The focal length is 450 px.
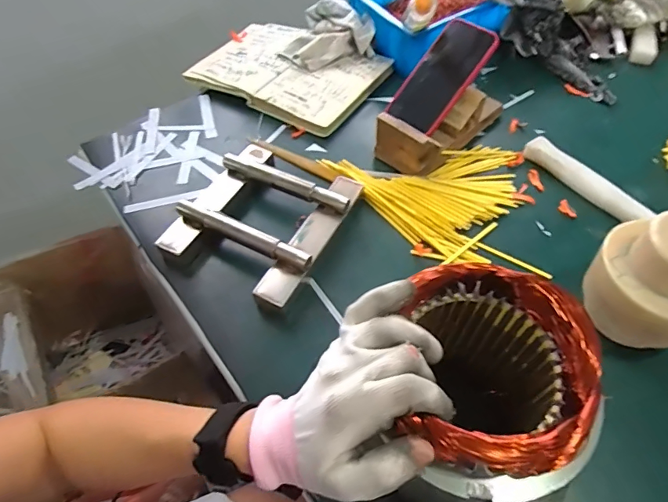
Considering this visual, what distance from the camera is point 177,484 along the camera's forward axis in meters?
0.58

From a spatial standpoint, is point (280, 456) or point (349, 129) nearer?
point (280, 456)

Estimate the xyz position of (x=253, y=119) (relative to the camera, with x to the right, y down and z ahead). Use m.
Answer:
(-0.122, -0.199, 0.673)

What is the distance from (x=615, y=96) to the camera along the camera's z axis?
67.4cm

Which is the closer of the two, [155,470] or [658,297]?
[155,470]

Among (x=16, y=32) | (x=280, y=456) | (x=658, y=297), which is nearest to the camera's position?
(x=280, y=456)

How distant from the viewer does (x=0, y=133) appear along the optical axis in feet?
4.92

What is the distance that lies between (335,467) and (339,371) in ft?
0.17

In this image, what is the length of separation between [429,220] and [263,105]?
1.025 feet

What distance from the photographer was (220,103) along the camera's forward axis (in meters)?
0.69

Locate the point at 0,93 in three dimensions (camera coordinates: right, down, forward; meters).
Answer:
(-1.042, -0.491, 1.391)

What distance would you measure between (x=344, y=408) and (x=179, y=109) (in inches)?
22.48

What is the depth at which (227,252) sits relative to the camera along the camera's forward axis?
0.56 meters

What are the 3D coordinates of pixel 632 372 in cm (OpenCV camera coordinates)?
(29.4, 12.0, 43.8)

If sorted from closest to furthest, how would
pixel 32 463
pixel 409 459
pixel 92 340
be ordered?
pixel 409 459 < pixel 32 463 < pixel 92 340

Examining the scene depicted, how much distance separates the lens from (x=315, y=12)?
741 millimetres

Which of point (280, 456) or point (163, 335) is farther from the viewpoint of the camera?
point (163, 335)

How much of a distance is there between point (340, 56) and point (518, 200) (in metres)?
0.37

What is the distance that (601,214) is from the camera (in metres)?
0.56

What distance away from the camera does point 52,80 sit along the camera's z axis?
138.9cm

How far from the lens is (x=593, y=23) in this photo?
0.80m

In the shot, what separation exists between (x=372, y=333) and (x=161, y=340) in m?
0.94

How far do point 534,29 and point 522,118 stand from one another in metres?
0.17
